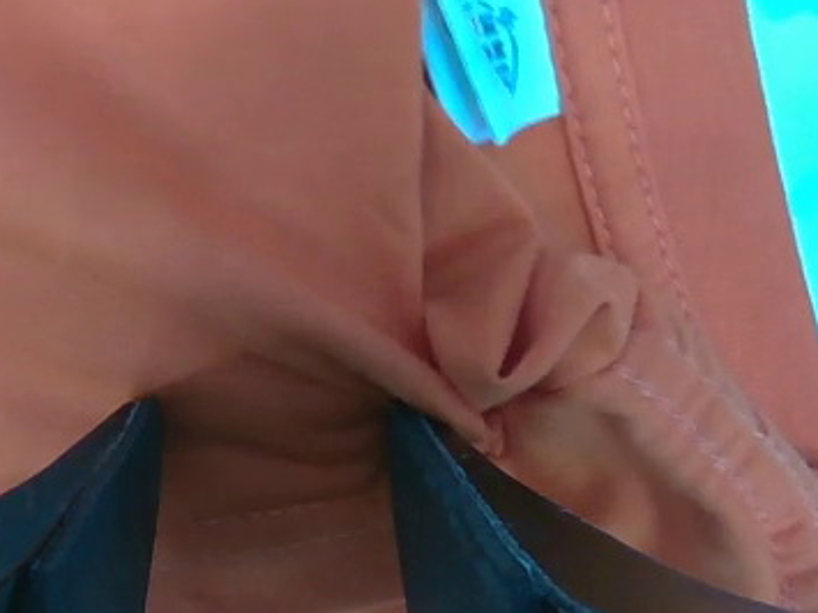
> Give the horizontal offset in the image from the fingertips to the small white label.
Right: 3.1 centimetres.
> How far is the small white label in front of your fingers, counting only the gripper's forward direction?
3.3 centimetres.
